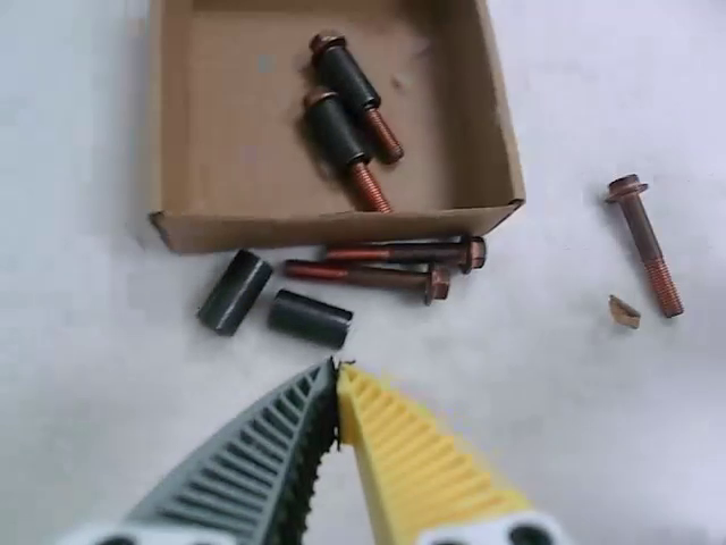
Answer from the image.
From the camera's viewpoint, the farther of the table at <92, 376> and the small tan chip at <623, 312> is the small tan chip.
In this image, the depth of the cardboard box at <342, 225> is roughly 9.0 inches.
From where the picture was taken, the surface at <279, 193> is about 10.0 inches away.
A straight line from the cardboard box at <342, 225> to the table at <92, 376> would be 5.1 inches long.
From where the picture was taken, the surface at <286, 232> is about 9.1 inches away.
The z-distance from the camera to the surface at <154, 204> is 8.2 inches.
